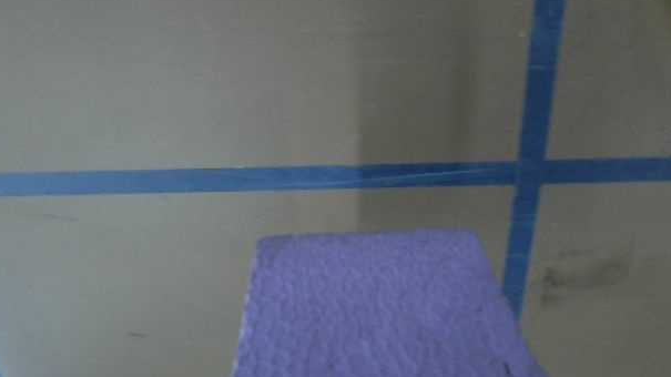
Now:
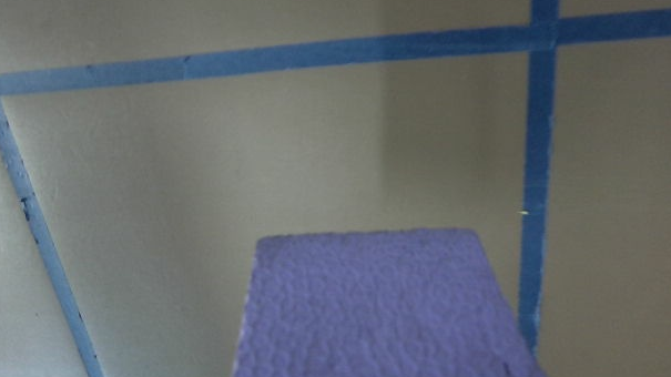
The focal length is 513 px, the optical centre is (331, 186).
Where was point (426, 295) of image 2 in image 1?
moved
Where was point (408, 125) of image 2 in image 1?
out of view
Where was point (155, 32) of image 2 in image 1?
out of view
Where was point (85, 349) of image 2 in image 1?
out of view
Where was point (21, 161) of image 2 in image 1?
out of view
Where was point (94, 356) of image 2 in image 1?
out of view
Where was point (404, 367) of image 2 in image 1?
moved
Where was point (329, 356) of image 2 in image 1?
moved
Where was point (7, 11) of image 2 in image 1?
out of view
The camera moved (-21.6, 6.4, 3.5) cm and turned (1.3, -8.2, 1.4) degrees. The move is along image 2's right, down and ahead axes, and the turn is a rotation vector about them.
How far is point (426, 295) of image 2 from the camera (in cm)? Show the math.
In image 1: it moved, so can't triangulate
Depth ≈ 11.4 cm
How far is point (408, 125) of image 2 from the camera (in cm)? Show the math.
In image 1: out of view, so can't triangulate
Depth ≈ 21.0 cm
